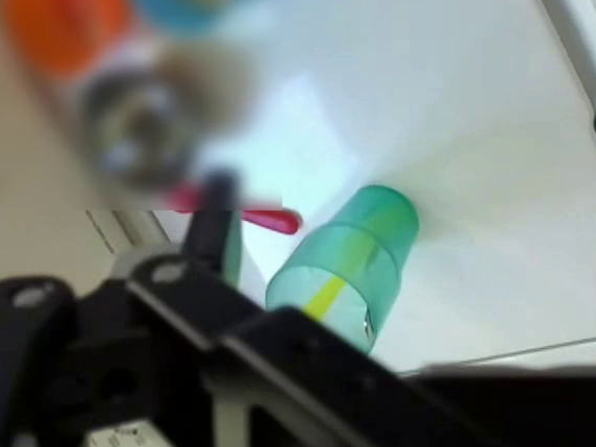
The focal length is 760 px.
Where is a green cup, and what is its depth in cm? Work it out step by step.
Pixel: (337, 280)
Edges: (306, 236), (400, 282)
Size in the image = sqrt((400 - 306)^2 + (282 - 236)^2) = 105 px
Actual size ≈ 7.7 cm
Distance from the camera = focal length * actual size / size in the image = 760 * 7.7 / 105 = 55.7 cm
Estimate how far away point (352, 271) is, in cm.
52.9
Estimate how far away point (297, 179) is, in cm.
67.6
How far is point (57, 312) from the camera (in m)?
0.104
